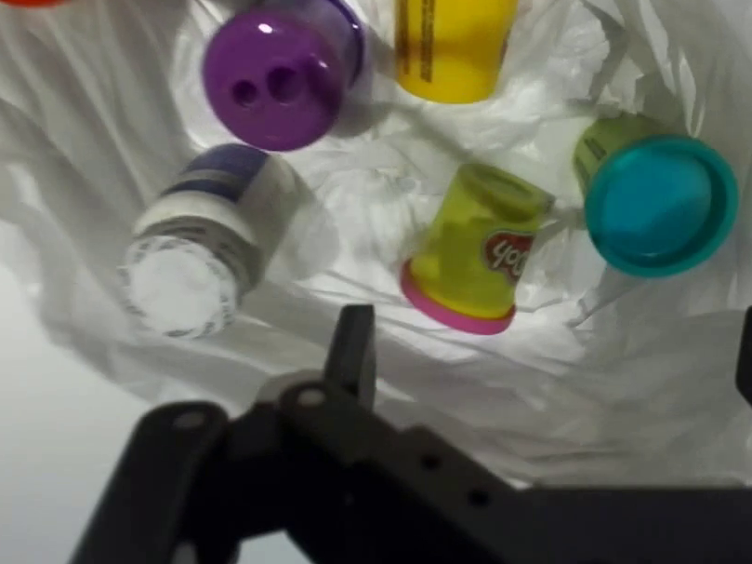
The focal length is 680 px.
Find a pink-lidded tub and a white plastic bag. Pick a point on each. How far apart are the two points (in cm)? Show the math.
Pink-lidded tub: at (475, 250), depth ≈ 25.9 cm
White plastic bag: at (641, 380), depth ≈ 29.6 cm
Gap in the image plane ≈ 9.4 cm
Depth gap = 29.6 − 25.9 = 3.7 cm
Total distance = √(gap in the image plane² + depth gap²) = √(9.4² + 3.7²) = 10.1 cm
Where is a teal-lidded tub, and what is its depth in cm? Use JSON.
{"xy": [651, 199], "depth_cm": 22.8}
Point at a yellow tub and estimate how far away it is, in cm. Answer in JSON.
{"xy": [457, 17], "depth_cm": 21.4}
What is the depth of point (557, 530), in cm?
7.8
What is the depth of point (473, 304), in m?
0.262
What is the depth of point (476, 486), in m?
0.087
